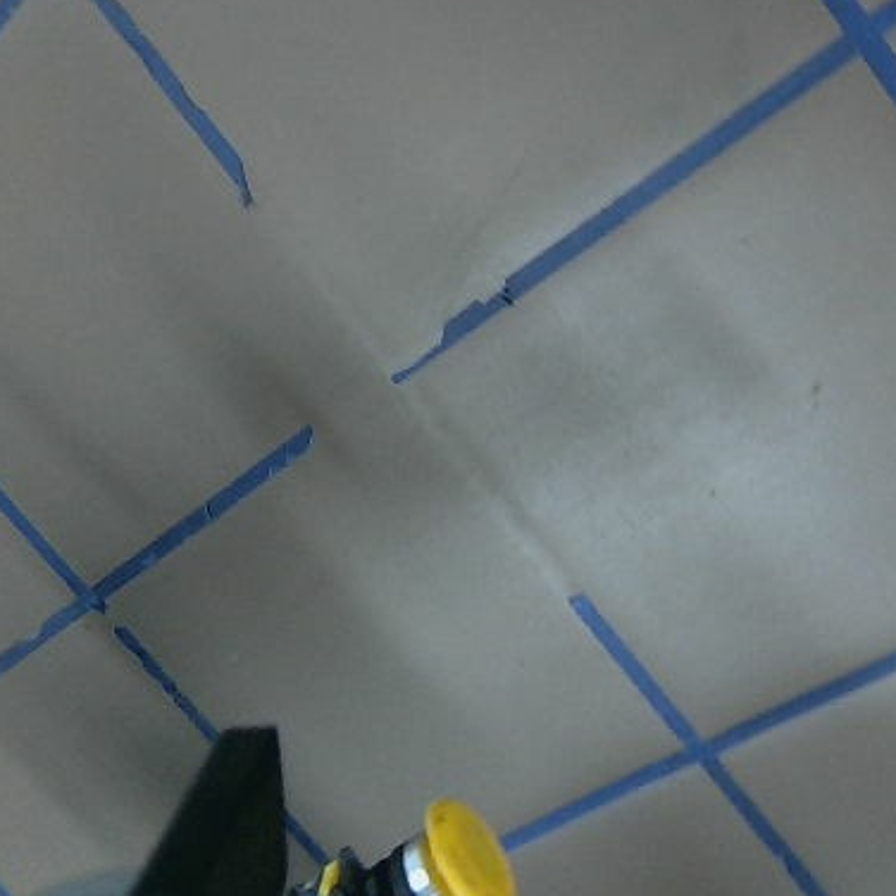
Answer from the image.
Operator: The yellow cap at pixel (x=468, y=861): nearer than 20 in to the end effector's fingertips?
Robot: yep
